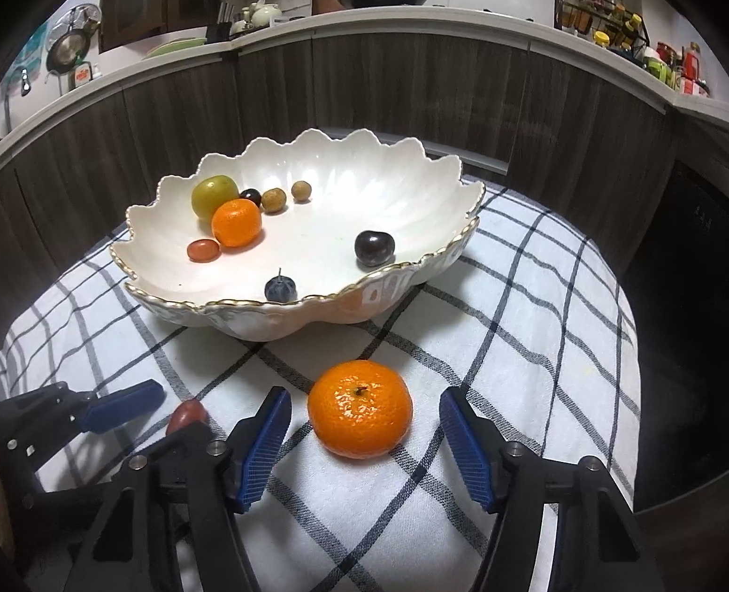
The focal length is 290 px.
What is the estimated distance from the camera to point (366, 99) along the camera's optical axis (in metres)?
0.67

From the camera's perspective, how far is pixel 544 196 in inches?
23.57

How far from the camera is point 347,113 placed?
728mm

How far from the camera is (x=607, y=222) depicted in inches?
20.61

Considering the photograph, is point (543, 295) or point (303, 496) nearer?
point (303, 496)

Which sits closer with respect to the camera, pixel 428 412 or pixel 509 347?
pixel 428 412

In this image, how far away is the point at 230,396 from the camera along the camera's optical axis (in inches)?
5.65

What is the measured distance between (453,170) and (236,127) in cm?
105.6

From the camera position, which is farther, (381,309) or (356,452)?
(381,309)

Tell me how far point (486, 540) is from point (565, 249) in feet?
0.87

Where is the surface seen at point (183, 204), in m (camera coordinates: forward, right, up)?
(0.236, -0.179, 0.093)

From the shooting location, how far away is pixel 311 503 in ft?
0.34

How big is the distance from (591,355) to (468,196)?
0.14m

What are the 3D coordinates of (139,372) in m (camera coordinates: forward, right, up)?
(0.148, -0.154, -0.050)

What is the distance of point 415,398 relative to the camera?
14.3cm

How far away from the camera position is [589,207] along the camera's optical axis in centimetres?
53.7

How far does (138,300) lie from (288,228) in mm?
163
